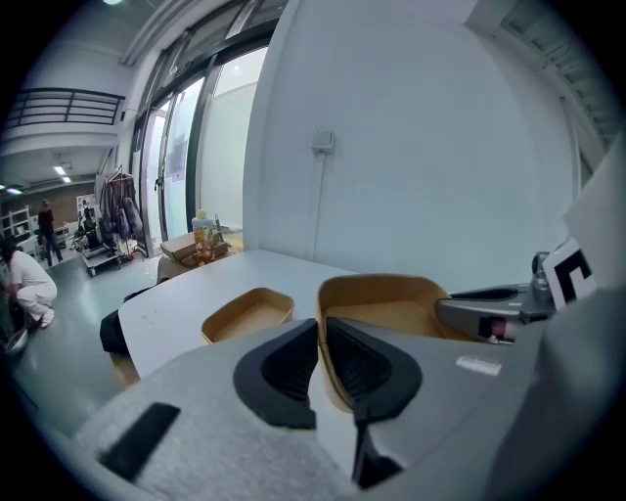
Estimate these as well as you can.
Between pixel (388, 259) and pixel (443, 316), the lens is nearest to pixel (443, 316).
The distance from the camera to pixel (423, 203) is 50.0 cm.
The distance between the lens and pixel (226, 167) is 105.8 cm.
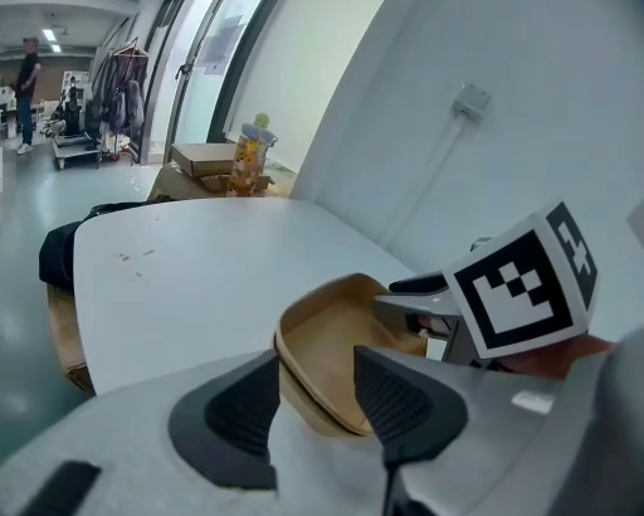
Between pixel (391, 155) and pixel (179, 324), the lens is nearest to pixel (179, 324).
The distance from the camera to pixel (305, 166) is 60.4 cm.
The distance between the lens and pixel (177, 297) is 16.9 cm.
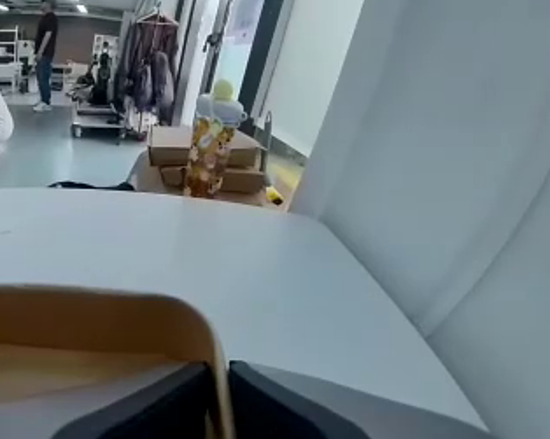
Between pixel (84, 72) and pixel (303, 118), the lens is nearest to pixel (303, 118).
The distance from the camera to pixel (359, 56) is 44.8 cm.
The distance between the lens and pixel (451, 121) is 34.9 cm.
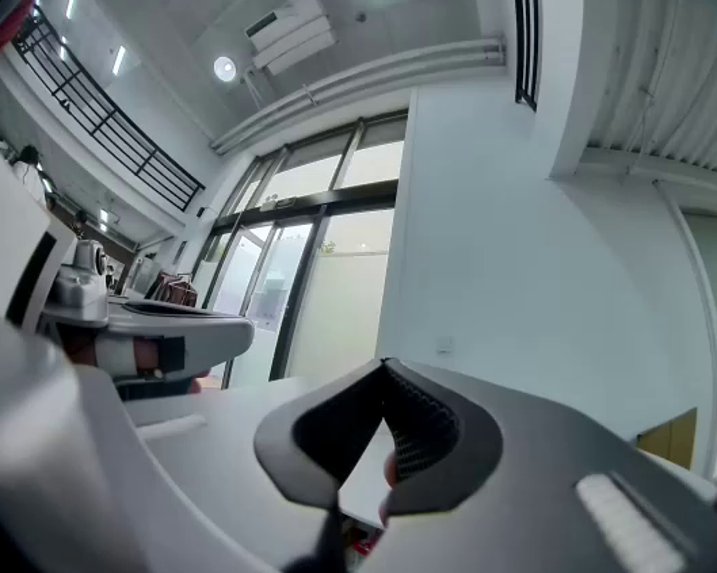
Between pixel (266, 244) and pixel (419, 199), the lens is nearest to pixel (419, 199).
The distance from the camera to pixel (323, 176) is 265.9 cm.
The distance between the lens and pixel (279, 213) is 262.9 cm.
